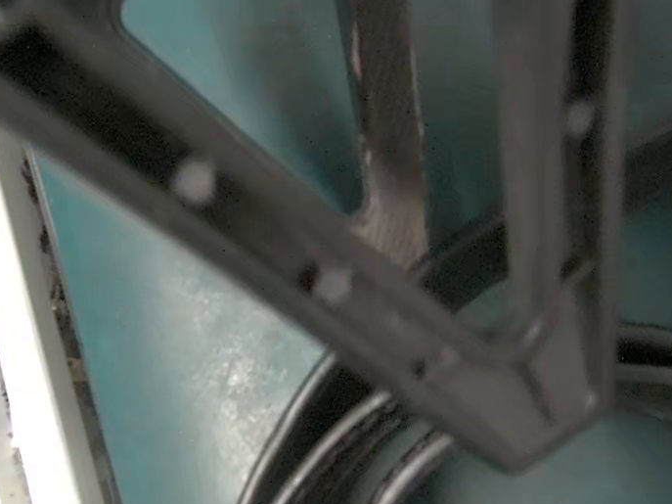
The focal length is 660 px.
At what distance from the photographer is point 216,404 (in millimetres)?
140

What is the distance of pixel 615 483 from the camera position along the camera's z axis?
0.390ft

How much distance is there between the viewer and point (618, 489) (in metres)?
0.118

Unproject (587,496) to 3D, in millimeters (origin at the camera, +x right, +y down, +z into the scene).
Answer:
(46, 42, 119)

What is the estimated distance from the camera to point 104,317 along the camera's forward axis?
152 mm

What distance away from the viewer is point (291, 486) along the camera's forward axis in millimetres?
117

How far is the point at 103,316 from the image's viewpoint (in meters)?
0.153

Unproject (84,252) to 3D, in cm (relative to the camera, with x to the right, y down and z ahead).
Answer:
(-6.2, 0.0, 15.9)

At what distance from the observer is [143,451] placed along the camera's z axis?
141 mm

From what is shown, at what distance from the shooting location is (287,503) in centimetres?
11.7

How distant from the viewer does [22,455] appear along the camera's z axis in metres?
0.145
